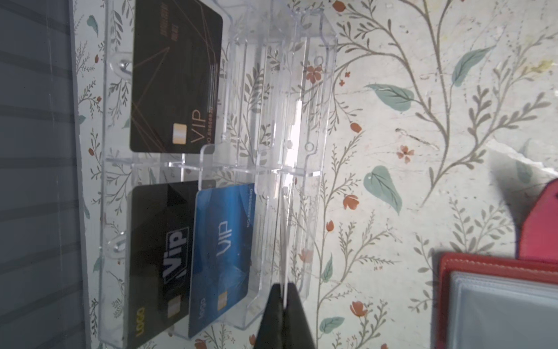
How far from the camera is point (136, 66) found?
0.109m

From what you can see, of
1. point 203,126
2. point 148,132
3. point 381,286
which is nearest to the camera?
point 148,132

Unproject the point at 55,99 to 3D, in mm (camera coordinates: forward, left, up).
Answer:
(309, 306, 96)

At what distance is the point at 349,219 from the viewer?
0.176m

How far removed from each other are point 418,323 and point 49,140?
0.455m

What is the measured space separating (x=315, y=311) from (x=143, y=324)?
0.127 metres

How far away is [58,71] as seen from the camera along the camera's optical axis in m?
0.311

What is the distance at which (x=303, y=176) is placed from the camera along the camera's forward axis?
0.185 metres

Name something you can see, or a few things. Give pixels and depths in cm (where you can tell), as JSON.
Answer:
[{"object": "colourless clear acrylic box", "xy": [274, 70]}, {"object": "black card", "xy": [175, 60], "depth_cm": 12.3}, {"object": "blue card", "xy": [220, 255], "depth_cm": 15.1}]

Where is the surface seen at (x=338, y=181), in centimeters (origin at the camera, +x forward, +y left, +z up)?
(17.7, -4.7, -0.5)

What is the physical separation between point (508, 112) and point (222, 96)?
210 millimetres

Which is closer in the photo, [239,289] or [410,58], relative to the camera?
[410,58]

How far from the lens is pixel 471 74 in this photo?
14.1 cm

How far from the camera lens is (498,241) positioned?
5.59 inches

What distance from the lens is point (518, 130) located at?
135 mm

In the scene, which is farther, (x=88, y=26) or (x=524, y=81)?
(x=88, y=26)

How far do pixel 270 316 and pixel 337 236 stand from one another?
4.54 inches

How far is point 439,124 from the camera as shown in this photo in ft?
0.490
